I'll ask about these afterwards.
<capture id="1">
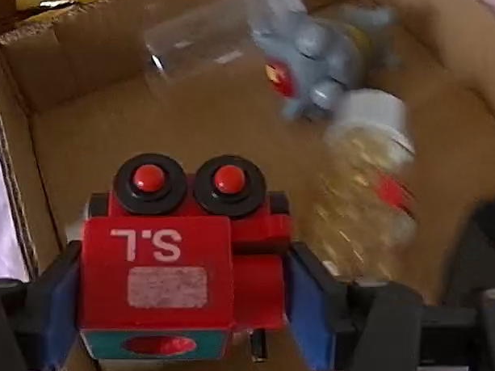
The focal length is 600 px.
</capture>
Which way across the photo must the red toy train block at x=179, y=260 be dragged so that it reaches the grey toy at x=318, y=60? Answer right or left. right
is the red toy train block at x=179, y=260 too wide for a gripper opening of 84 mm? no
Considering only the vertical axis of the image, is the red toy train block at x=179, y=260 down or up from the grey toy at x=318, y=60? down
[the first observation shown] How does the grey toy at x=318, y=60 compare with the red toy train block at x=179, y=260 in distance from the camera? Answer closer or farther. farther
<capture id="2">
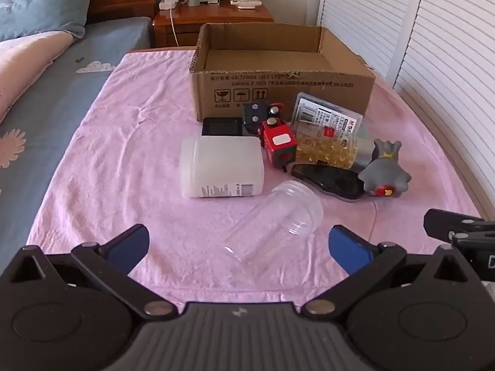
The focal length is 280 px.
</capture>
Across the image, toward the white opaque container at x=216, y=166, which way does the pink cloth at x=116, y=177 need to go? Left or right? right
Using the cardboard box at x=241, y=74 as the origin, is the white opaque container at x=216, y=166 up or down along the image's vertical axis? down
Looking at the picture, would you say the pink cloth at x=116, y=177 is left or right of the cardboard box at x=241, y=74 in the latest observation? left
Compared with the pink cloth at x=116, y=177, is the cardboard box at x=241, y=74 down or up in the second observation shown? up
